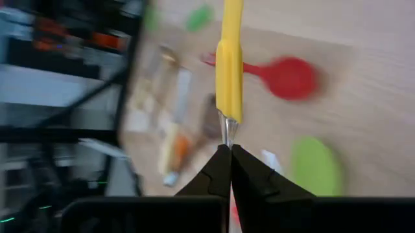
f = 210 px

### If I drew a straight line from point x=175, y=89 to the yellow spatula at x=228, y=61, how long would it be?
33.0 cm

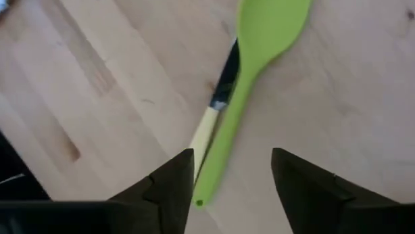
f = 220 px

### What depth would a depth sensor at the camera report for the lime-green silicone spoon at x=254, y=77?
15.9 cm

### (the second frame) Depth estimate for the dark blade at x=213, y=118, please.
17.8 cm

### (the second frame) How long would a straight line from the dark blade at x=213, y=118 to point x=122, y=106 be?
9.3 cm

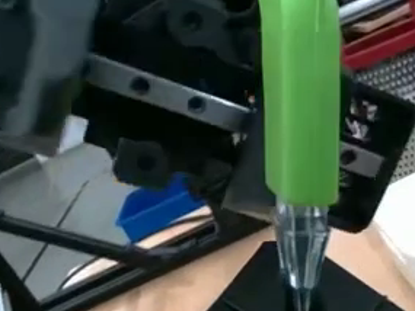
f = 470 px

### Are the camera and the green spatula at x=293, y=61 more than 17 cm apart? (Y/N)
N

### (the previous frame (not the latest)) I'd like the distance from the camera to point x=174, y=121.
19.7 cm

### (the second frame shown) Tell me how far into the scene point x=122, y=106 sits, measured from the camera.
21.1 cm

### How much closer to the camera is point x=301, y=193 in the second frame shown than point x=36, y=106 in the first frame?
396.7 cm

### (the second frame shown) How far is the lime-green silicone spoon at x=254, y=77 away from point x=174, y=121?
8.1 cm

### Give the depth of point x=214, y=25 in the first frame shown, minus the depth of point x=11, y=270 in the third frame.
-40.1 cm

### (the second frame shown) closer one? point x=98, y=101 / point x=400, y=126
point x=400, y=126

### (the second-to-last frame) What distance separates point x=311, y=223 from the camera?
7.0 cm

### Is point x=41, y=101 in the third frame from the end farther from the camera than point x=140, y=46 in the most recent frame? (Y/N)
Y

